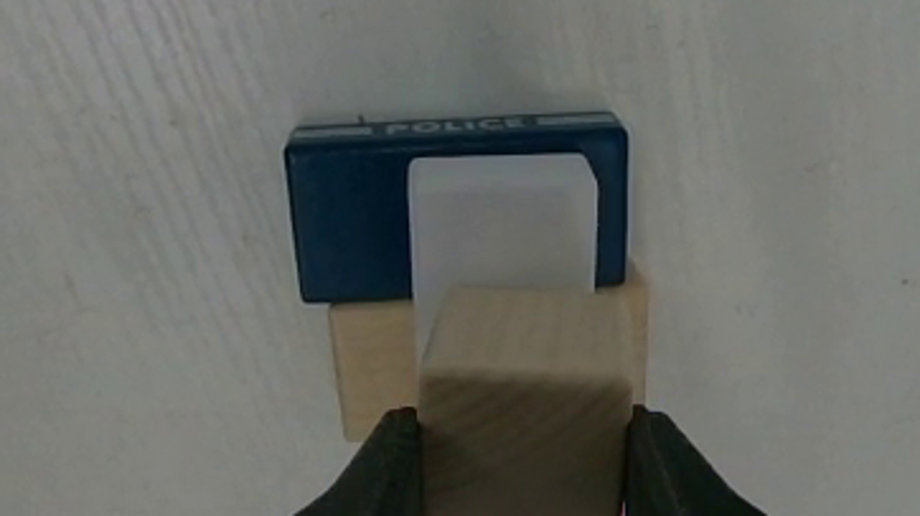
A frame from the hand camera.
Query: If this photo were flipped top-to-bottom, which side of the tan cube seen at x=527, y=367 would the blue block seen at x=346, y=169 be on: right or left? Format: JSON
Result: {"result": "left"}
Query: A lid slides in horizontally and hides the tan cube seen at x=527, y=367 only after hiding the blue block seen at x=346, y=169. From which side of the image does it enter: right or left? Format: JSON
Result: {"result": "left"}
